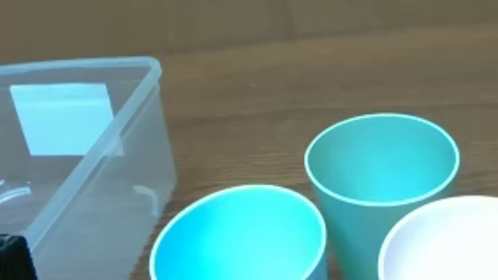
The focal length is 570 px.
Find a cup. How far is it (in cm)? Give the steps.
Pixel: (384, 157)
Edges: (334, 251), (408, 114)
Apparent size = sqrt((408 - 334)^2 + (251 - 114)^2) = 156 px
Actual size ≈ 8.3 cm
Depth = focal length * actual size / apparent size = 570 * 8.3 / 156 = 30.3 cm
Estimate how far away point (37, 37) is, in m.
0.68
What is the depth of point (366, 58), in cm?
57.5
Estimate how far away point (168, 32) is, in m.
0.65
